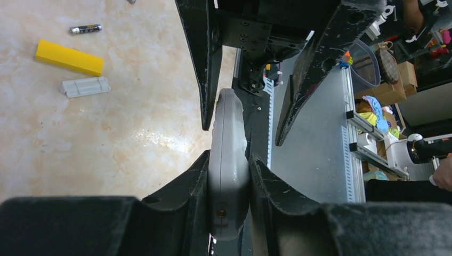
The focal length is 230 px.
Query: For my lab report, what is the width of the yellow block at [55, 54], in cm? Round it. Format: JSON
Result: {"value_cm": 3}
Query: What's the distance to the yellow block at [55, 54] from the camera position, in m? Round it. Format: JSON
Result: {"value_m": 0.30}
